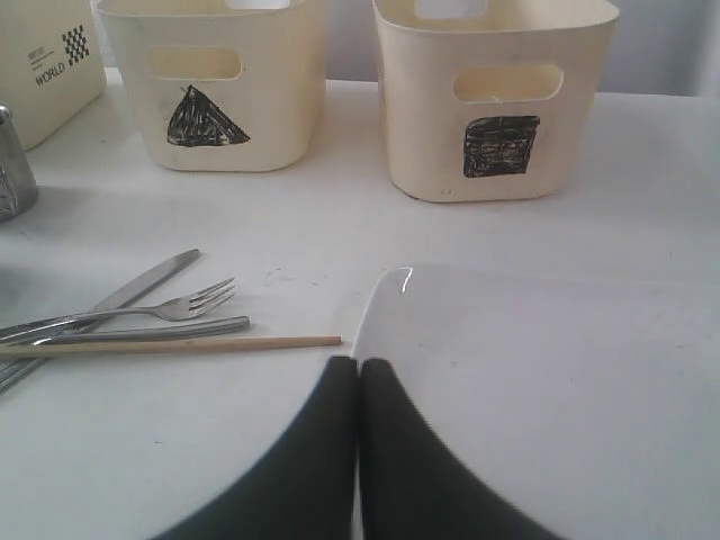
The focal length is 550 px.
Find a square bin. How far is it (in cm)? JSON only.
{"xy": [495, 101], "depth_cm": 41.4}
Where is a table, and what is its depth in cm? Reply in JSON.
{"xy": [282, 225], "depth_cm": 47.9}
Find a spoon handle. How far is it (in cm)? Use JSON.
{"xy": [147, 331], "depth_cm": 37.3}
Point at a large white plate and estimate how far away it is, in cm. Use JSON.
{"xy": [540, 372], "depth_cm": 33.4}
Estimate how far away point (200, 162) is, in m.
0.543
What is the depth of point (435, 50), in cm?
38.5
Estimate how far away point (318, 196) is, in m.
0.516
